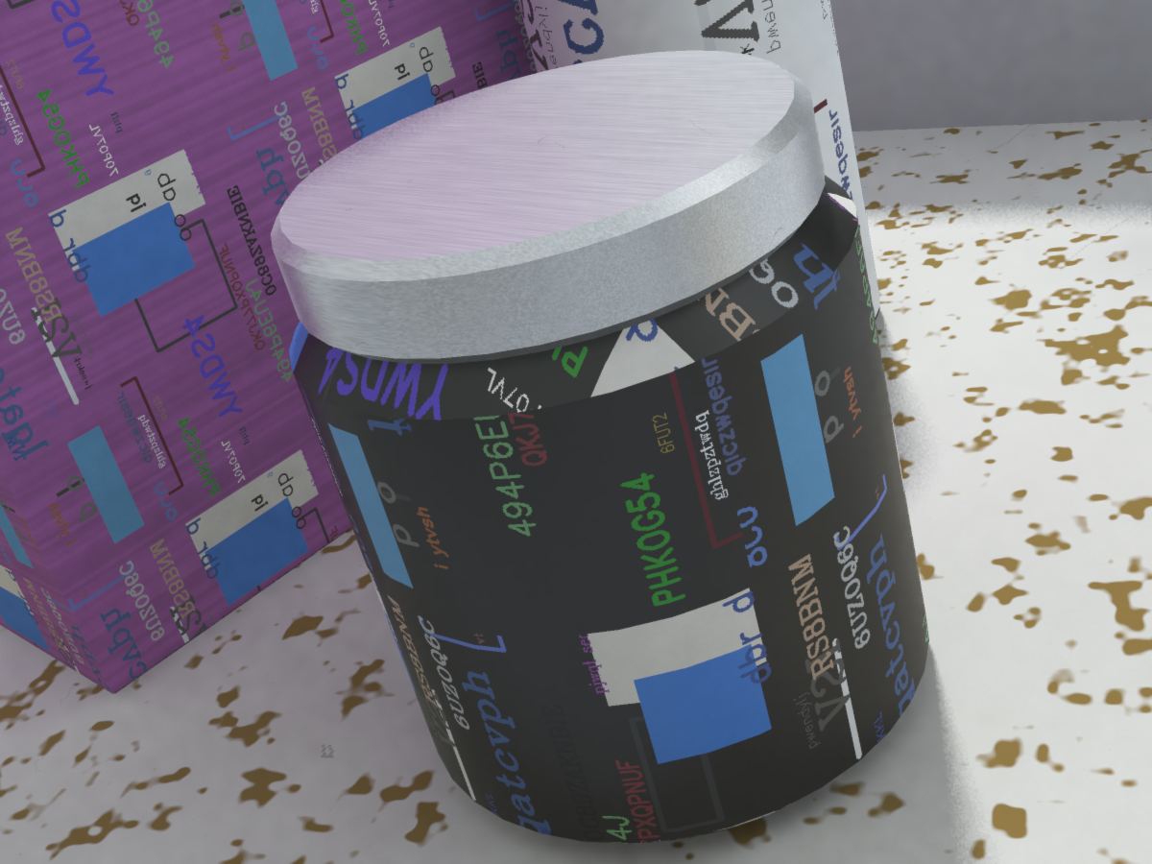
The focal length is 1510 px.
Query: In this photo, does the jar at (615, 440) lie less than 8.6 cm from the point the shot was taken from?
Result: no
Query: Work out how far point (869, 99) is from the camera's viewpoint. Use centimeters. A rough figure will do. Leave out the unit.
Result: 47
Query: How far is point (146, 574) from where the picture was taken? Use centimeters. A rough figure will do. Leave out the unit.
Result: 30
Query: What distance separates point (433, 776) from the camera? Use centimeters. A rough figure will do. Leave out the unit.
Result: 26
